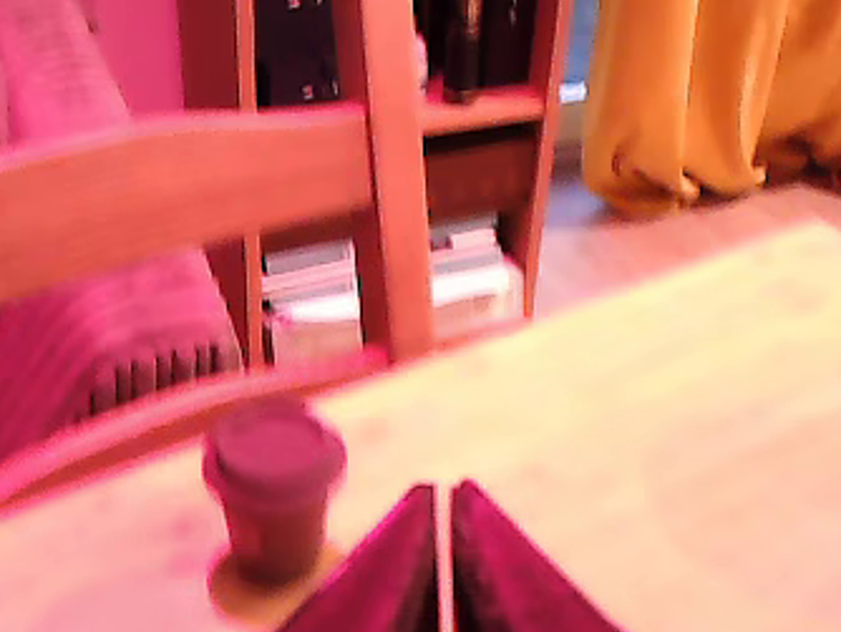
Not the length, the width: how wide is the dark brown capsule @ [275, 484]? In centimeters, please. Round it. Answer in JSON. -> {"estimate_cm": 3}
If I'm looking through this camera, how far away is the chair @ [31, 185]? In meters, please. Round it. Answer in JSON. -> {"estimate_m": 0.46}
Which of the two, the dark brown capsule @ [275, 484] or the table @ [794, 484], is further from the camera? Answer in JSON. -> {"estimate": "table"}
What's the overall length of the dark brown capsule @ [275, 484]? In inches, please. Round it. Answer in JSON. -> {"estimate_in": 2}
